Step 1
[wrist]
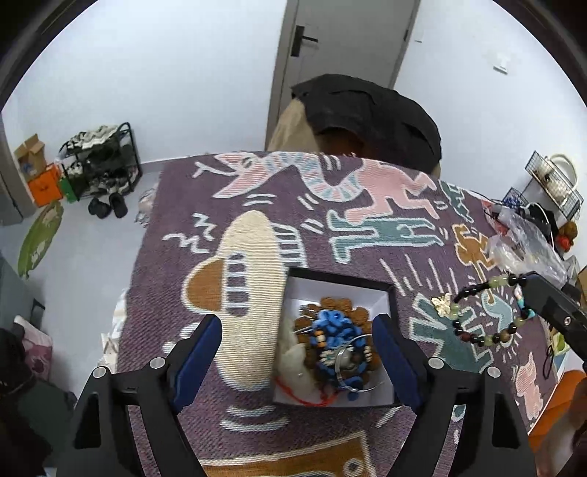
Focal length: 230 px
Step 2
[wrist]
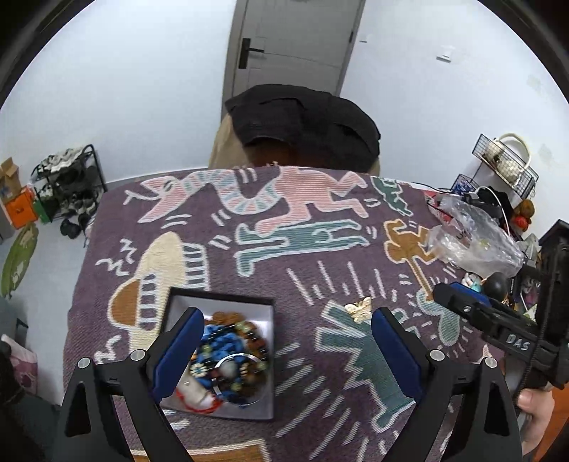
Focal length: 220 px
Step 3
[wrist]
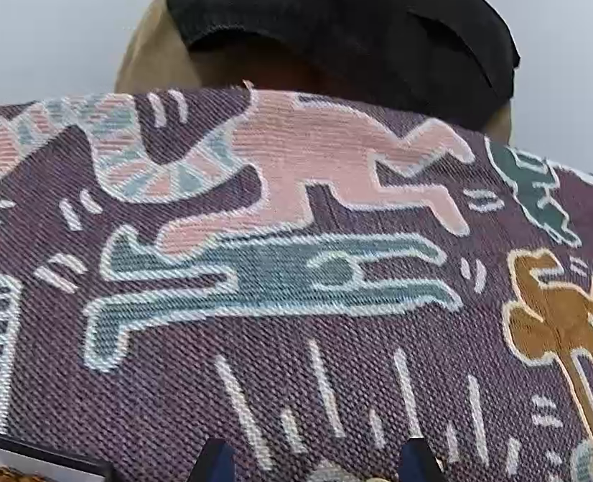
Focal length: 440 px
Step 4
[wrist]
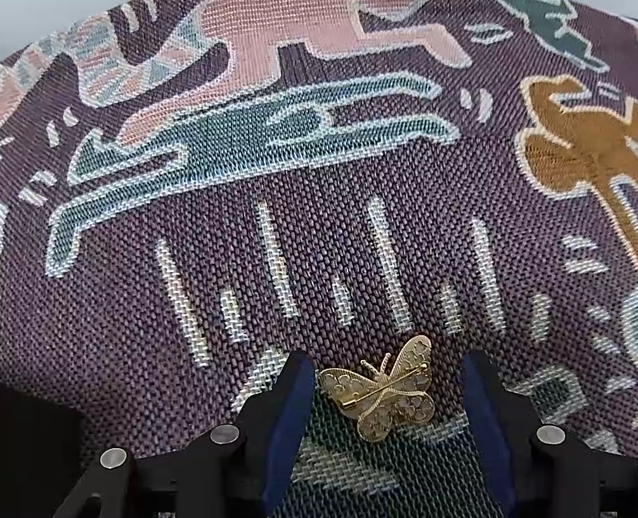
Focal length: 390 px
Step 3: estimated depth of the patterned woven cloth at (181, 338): 0.210 meters.
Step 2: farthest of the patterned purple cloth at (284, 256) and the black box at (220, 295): The patterned purple cloth.
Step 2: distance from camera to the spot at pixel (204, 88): 1.091 meters.
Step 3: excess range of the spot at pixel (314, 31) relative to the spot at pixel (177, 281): 0.252 meters.
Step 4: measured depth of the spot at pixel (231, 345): 0.140 meters.
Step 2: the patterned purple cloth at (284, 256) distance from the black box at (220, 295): 0.132 meters.
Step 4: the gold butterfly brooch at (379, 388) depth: 0.126 meters.
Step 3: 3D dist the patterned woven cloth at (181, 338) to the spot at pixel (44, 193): 0.152 meters.
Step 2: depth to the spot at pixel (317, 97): 0.544 meters.
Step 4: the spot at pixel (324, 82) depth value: 0.211 meters.
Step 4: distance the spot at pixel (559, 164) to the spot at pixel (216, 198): 0.180 meters.
